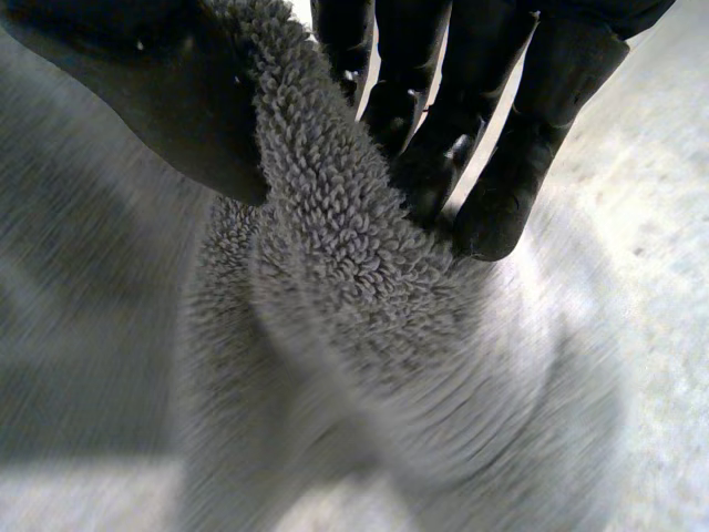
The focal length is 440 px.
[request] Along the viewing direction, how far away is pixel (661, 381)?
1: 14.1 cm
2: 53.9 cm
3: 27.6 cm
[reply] 2
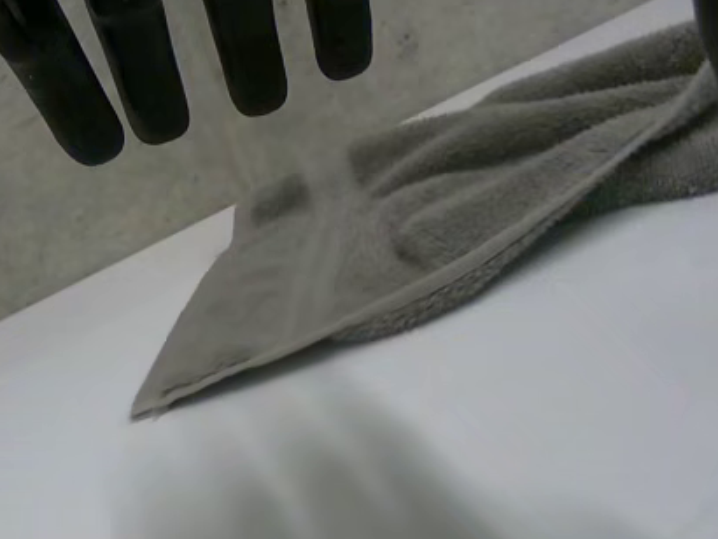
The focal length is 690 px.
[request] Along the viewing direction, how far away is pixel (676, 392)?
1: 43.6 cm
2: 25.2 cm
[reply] 2
